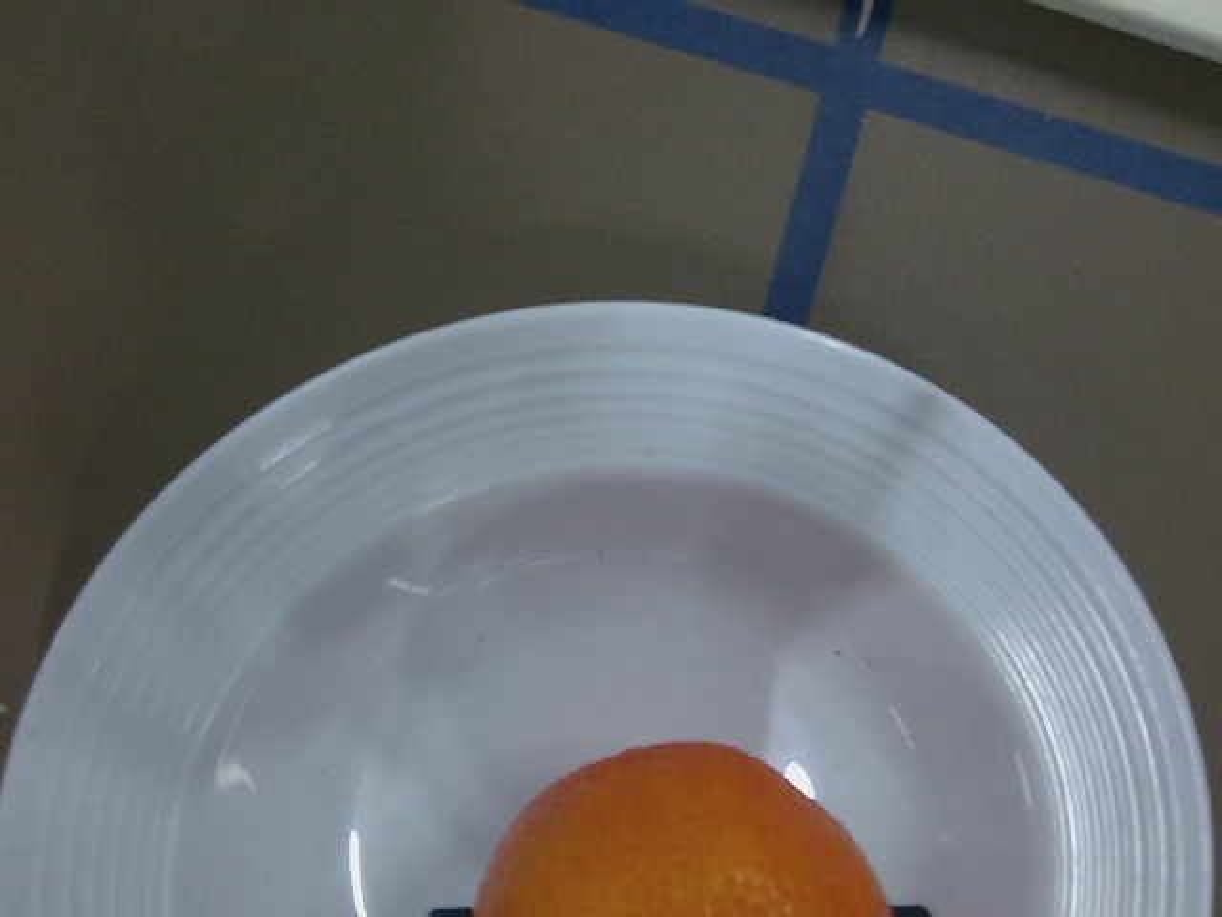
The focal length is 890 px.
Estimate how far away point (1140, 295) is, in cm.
19.4
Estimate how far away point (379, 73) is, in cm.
17.8
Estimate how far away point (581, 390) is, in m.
0.152
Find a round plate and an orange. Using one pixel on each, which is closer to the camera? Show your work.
Round plate: pixel (531, 543), depth ≈ 16.6 cm
Orange: pixel (676, 830), depth ≈ 12.7 cm
Comparison: 12.7 < 16.6
Closer: orange
